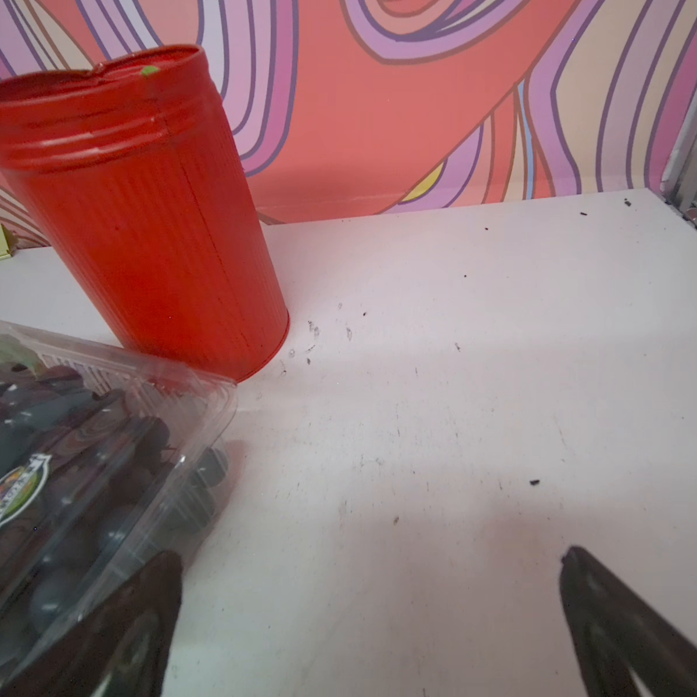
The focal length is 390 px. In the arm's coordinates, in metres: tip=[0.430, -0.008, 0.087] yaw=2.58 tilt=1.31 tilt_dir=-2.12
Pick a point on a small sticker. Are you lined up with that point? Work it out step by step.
Small sticker: at (12, 494)
Going straight down, the gripper lands at: (390, 656)
Gap right in the image ≈ -0.124 m
Gap up in the image ≈ 0.030 m
Image right, in the arm's axes = (cos(yaw), sin(yaw)) = (cos(2.58), sin(2.58)) = (-0.846, 0.533)
Image up, in the arm's axes = (-sin(yaw), cos(yaw)) = (-0.533, -0.846)
Move = gap right × image right + gap up × image up = -0.124 × (-0.846, 0.533) + 0.030 × (-0.533, -0.846) = (0.089, -0.091) m
New position = tip + move = (0.430, -0.008) + (0.089, -0.091) = (0.519, -0.099) m
Distance to move = √(0.089² + (-0.091)²) = 0.127 m
Lined up (within 0.02 m)? 0.127 ≥ 0.02, so no
